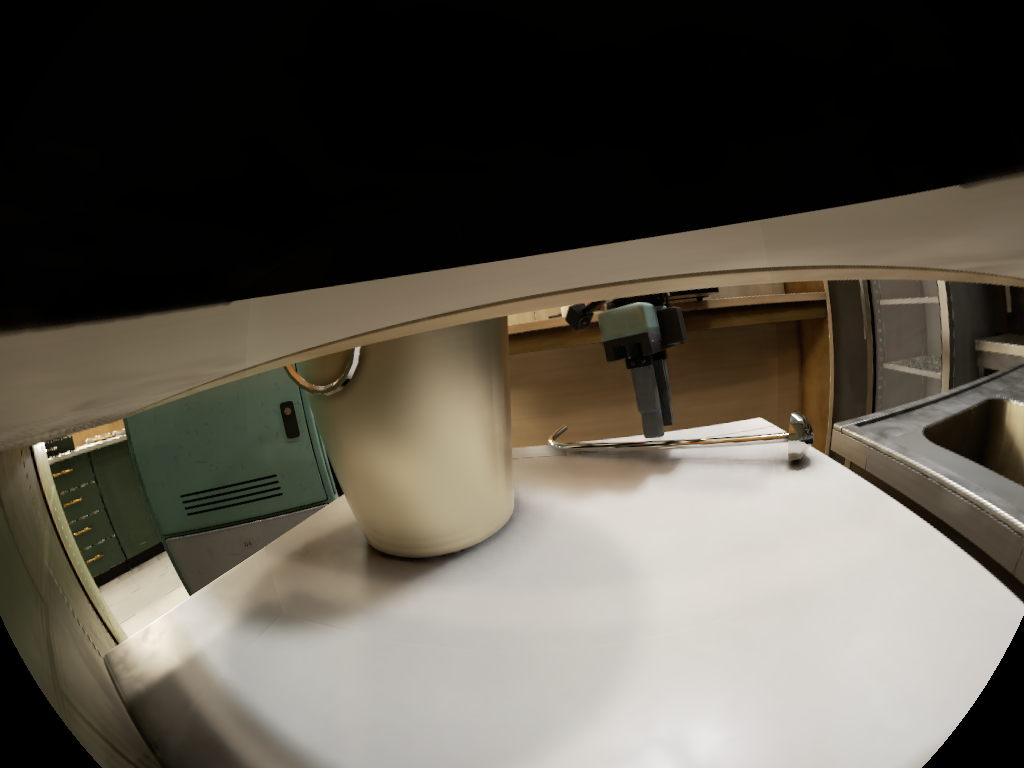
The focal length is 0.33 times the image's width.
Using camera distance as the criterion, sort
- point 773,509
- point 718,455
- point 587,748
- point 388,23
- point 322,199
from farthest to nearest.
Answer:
point 718,455
point 773,509
point 587,748
point 322,199
point 388,23

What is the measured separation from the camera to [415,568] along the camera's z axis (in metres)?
0.213

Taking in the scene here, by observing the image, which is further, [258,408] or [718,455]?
[258,408]

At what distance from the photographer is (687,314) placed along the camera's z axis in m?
1.067

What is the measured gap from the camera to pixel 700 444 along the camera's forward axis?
0.309 meters

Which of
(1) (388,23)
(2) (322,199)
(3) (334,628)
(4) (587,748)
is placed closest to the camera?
(1) (388,23)

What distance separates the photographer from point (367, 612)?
0.164 metres

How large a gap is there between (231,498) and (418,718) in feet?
1.713

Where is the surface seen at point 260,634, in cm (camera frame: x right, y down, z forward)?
(-15.7, 15.7, 12.8)

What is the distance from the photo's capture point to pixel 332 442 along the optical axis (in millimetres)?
213

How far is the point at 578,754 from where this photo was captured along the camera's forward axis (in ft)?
0.224

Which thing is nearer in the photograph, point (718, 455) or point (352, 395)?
point (352, 395)

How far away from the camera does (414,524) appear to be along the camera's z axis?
216 mm

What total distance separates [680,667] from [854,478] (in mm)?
238

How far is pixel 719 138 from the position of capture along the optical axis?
26 millimetres

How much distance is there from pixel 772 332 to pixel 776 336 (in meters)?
0.030

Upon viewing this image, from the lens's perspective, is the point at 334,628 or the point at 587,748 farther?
the point at 334,628

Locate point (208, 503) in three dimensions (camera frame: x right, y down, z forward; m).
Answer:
(-0.500, 0.197, 0.374)

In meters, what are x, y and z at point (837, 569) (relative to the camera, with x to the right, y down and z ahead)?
(0.186, 0.106, 0.108)

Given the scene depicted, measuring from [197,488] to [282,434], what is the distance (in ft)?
0.633

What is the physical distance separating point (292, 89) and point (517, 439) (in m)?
1.567

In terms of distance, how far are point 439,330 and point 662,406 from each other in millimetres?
266

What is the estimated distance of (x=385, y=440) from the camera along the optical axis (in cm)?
20.1
